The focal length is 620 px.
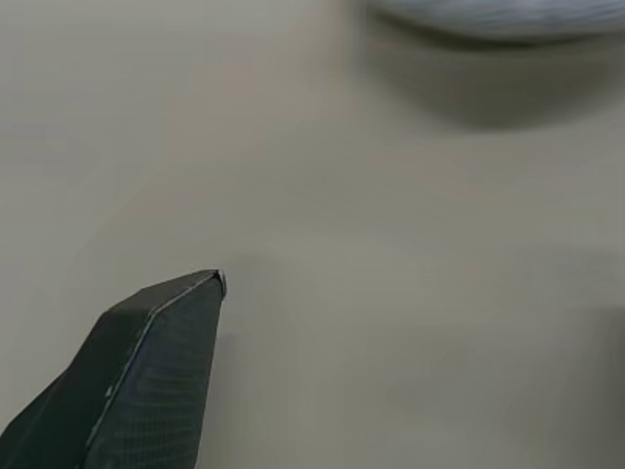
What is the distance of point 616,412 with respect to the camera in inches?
3.77

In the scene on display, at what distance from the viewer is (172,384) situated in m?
0.077

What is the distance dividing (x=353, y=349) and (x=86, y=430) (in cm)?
5.9

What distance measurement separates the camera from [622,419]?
9.5 centimetres

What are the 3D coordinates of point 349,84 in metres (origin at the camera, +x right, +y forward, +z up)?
(0.008, 0.133, 0.033)

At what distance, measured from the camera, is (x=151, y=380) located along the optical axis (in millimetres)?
71

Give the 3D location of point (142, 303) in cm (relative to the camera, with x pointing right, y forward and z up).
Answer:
(-2.2, 8.1, -0.9)

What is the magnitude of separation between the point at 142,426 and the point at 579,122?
0.098 meters

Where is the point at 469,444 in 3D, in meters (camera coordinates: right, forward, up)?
(0.026, 0.101, -0.035)

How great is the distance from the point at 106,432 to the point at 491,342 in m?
0.070

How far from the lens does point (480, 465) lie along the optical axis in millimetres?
98

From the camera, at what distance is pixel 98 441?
0.197 feet

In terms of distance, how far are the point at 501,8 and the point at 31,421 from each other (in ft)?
0.376

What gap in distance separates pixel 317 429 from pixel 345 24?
0.288 feet

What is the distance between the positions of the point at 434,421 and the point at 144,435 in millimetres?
54

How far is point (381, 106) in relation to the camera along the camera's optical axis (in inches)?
5.14

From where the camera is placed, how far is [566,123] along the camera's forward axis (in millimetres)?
119

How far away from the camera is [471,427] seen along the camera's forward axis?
0.334 feet
